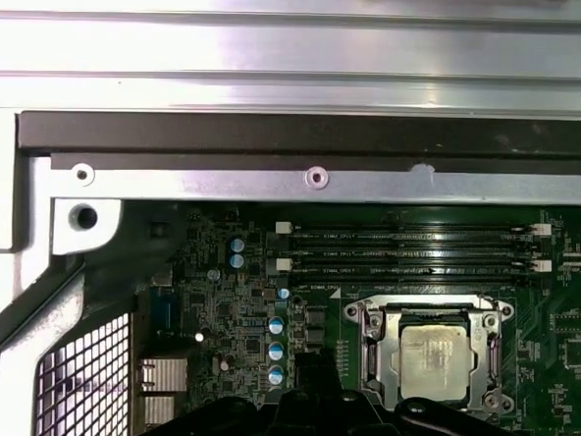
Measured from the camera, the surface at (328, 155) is 0.083 metres away.
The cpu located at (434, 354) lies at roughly 0.223 metres from the camera.
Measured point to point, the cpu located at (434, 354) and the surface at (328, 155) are 0.183 metres apart.
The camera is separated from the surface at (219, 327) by 0.229 metres.
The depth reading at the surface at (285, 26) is 0.259 metres.
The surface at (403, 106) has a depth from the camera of 0.263 metres.
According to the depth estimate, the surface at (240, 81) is 0.259 metres from the camera.
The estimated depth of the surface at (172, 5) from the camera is 0.256 metres.
